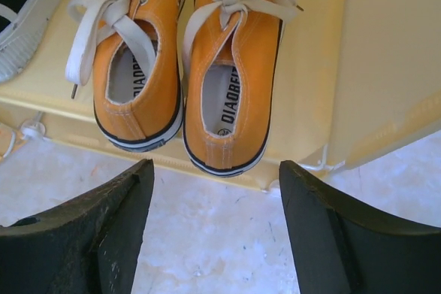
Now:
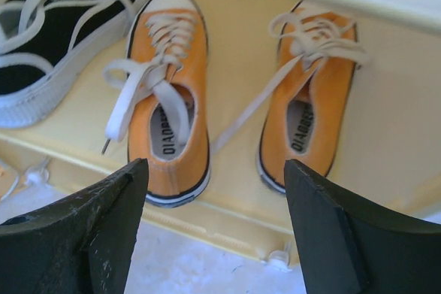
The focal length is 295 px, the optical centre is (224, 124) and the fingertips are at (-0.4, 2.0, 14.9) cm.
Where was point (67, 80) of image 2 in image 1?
[37, 26]
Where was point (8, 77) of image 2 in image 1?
out of view
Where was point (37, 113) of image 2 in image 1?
[12, 67]
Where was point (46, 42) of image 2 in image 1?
out of view
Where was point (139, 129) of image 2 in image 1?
[99, 71]
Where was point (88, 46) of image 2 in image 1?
out of view
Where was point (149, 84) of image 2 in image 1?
[110, 21]
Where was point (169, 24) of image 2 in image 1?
out of view
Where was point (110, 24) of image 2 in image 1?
out of view
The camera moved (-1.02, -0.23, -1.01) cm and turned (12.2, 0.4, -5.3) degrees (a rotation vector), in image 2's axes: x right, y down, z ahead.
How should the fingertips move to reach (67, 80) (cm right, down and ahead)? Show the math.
In image 1: (37, 26)
Lens distortion: small
With the camera's turn undone = (37, 26) rotated by (-12.2, -0.4, 5.3) degrees = (50, 76)
Parallax in x = 50 - 67 = -17 px
Pixels from centre = 50 - 224 = -174 px
Depth = (focal length * move right - pixels from centre * move ahead) / parallax = (295 * (-1.02) - (-174) * (-1.01)) / (-17) = (-300.9 - 175.74) / (-17) = -476.64 / (-17) = 28.0 cm
Right of the camera: about -15.0 cm
Down from the camera: about -4.3 cm
Offset = (right, down, depth) - fingertips = (-15.0, -4.3, 28.0) - (-0.4, 2.0, 14.9) = (-14.6, -6.3, 13.1) cm
Between the fingers? no
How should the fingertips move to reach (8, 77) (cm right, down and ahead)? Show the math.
In image 1: out of view, so can't triangulate
Estimated depth: about 22.6 cm
Right of the camera: about -16.8 cm
Down from the camera: about -3.7 cm
Offset = (right, down, depth) - fingertips = (-16.8, -3.7, 22.6) - (-0.4, 2.0, 14.9) = (-16.4, -5.7, 7.7) cm
Between the fingers? no
